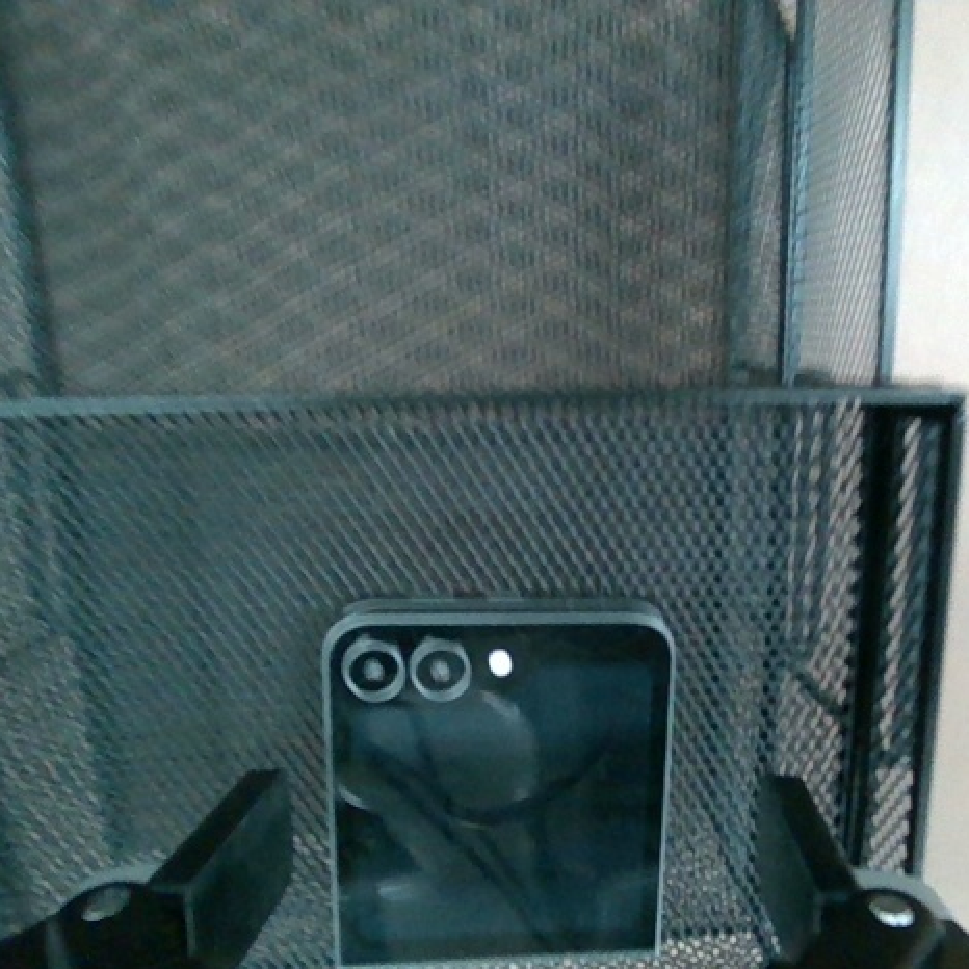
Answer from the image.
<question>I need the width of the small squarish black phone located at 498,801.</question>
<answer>7.0 cm</answer>
